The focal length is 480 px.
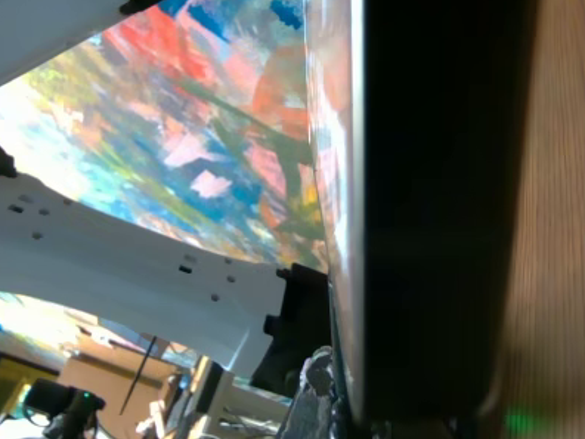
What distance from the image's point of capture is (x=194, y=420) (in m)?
1.348

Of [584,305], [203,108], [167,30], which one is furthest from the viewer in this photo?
[203,108]

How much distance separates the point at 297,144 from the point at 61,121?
0.667 m

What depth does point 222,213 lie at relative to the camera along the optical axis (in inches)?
57.18

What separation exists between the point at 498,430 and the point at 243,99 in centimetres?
83.9

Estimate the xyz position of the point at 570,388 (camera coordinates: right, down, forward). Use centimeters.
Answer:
(17.1, 10.4, 27.9)

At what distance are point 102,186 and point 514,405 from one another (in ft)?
4.736

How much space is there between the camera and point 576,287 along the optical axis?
0.306 m

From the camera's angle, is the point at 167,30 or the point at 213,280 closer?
the point at 213,280

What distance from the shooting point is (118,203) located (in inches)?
62.74

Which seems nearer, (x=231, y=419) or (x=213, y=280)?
(x=213, y=280)

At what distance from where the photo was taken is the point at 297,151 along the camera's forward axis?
111.1 cm

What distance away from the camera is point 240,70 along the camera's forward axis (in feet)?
3.112

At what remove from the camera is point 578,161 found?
0.353 meters

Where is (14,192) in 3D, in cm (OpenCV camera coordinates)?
(-17.3, -1.7, 31.7)

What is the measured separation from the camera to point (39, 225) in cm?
30.8

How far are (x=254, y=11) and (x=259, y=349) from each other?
675 mm

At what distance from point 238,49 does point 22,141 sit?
89.9 cm

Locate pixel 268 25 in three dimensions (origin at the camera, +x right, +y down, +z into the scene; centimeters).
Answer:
(-4.1, -34.0, 83.9)

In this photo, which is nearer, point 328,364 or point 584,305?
point 328,364

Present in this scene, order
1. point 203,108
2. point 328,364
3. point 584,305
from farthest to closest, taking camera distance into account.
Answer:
point 203,108, point 584,305, point 328,364

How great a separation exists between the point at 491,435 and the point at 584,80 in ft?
0.992

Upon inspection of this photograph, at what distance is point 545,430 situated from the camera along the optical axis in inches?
11.26
